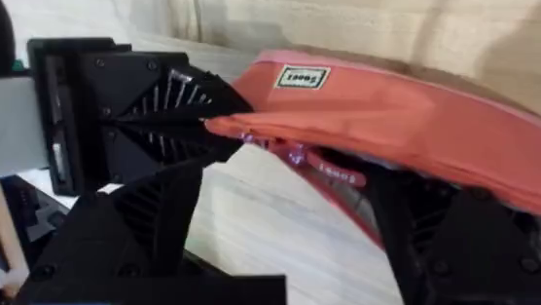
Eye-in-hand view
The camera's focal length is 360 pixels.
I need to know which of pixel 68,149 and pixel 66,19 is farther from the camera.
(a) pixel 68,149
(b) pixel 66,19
b
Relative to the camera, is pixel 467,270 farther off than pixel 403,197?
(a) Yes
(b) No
b
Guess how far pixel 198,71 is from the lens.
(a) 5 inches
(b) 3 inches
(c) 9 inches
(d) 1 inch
c
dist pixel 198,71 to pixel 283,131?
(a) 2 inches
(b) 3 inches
b
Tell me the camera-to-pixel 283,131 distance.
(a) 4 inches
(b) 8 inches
b
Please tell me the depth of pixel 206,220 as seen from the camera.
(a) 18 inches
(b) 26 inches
a
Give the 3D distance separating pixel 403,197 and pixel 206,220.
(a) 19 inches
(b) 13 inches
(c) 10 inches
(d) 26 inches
b
